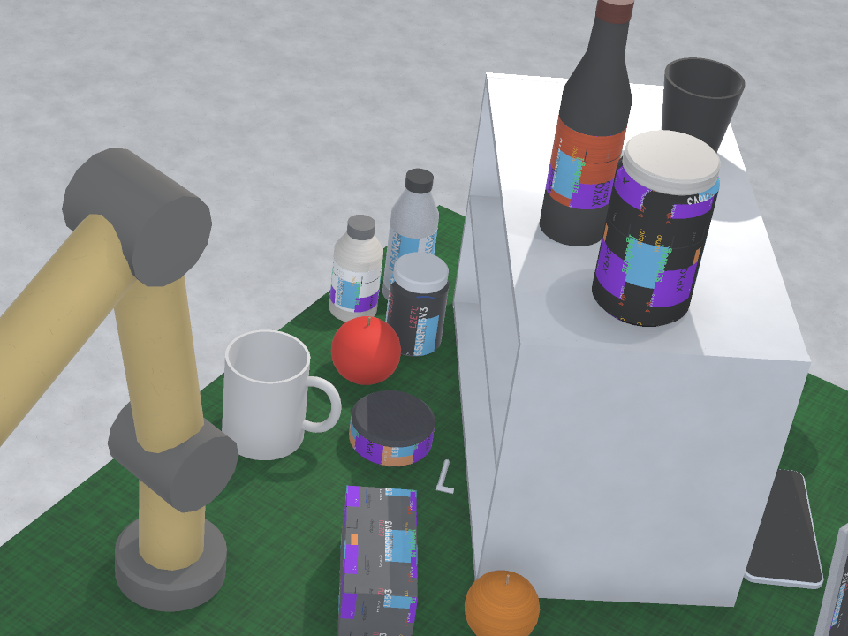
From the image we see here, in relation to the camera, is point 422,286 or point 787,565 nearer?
point 787,565

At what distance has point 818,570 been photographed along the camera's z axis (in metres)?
1.636

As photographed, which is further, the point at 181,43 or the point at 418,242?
the point at 181,43

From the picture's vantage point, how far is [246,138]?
3894 mm

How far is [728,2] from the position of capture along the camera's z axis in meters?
4.708

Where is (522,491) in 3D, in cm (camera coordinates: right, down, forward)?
(8.7, 15.3, 149.5)

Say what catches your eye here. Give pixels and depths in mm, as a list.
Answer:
- cup [700, 98]: 1582 mm
- bottle [356, 270]: 1833 mm

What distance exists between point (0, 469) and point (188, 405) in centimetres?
167.0

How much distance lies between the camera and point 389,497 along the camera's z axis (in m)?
1.560

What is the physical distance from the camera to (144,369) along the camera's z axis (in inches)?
53.24

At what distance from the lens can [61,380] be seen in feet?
10.384

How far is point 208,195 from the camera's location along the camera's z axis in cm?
369.5

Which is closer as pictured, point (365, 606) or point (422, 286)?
point (365, 606)

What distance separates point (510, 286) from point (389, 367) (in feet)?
0.529

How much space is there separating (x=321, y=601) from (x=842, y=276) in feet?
7.891

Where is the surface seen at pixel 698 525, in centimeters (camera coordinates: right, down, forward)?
(24.7, 18.6, 152.8)

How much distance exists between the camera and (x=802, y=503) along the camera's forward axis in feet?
5.604

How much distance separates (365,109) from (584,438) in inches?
105.33
